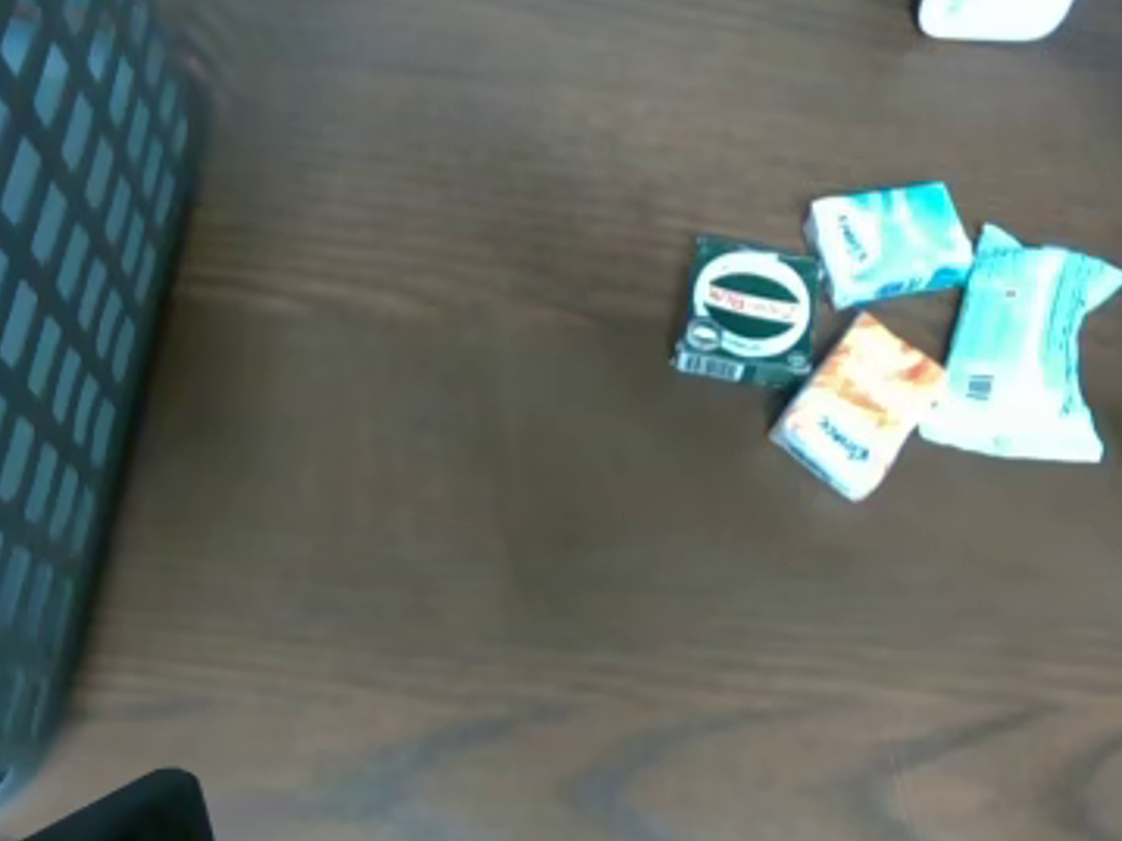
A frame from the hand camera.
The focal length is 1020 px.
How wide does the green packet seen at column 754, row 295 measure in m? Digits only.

0.057

